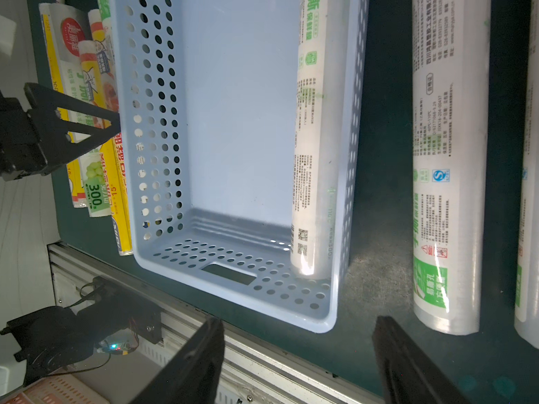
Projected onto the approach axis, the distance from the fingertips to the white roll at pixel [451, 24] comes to 13 cm.
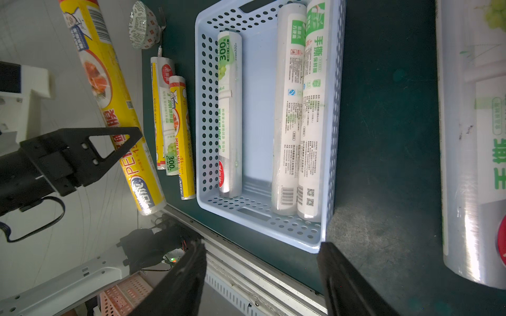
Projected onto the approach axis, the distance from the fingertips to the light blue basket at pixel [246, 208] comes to 19 cm.
